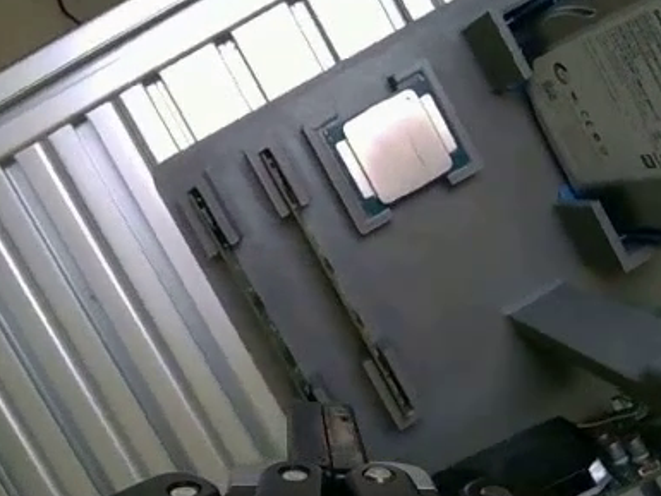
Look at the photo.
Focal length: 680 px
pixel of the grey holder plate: <436, 290>
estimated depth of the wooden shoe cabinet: not in frame
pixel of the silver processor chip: <399, 145>
